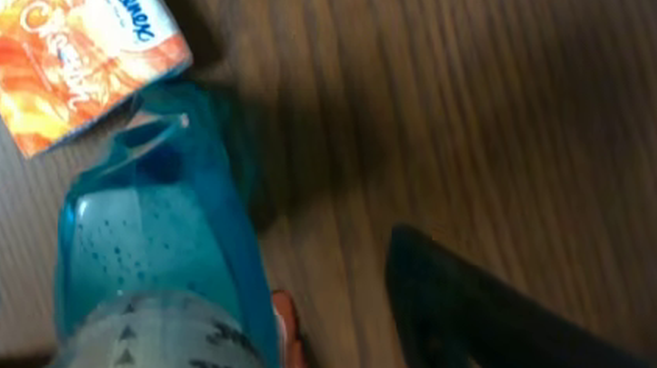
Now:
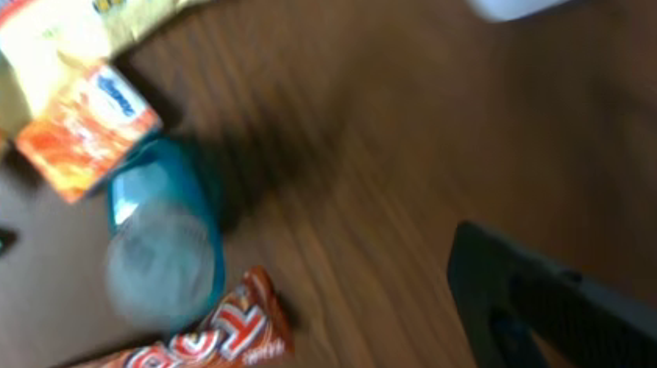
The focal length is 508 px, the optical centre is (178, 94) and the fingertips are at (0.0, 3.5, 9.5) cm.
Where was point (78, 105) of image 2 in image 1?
[67, 6]
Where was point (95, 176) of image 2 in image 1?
[71, 125]
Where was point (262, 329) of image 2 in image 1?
out of view
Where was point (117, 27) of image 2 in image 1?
out of view
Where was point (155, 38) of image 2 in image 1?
out of view
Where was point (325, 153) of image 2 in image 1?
[424, 156]
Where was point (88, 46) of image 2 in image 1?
out of view
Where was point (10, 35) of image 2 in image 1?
out of view
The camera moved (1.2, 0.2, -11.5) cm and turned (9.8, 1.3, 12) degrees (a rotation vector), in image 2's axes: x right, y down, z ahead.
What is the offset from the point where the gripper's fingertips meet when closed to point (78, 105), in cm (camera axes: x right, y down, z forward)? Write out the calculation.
Match in image 1: (67, 6)
Lens distortion: small
With the camera's turn undone = (67, 6) rotated by (-9.8, -1.3, -12) degrees = (49, 119)
Parallax in x = 49 - 78 = -29 px
Pixels from centre = 49 - 178 = -129 px
Depth = (focal length * move right - pixels from centre * move ahead) / parallax = (508 * 1.2 - (-129) * (-11.5)) / (-29) = (609.6 - 1483.5) / (-29) = -873.9 / (-29) = 30.1 cm
Right of the camera = (x - centre x) * depth / focal length = (78 - 178) * 30.1 / 508 = -5.9 cm
Down from the camera = (y - centre y) * depth / focal length = (105 - 94) * 30.1 / 508 = 0.7 cm
From the fingertips = (right, down, depth) - fingertips = (-5.9, 0.7, 30.1) - (0.0, 3.5, 9.5) = (-5.9, -2.8, 20.6) cm
Is that point where the fingertips would close? no
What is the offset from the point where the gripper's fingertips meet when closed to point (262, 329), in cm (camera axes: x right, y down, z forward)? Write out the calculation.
Match in image 1: out of view, so can't triangulate
Depth by eye ≈ 28.9 cm
Right of the camera ≈ 4.9 cm
Down from the camera ≈ 13.5 cm
From the fingertips = (right, down, depth) - fingertips = (4.9, 13.5, 28.9) - (0.0, 3.5, 9.5) = (4.9, 10.0, 19.4) cm
Is that point where the fingertips would close? no
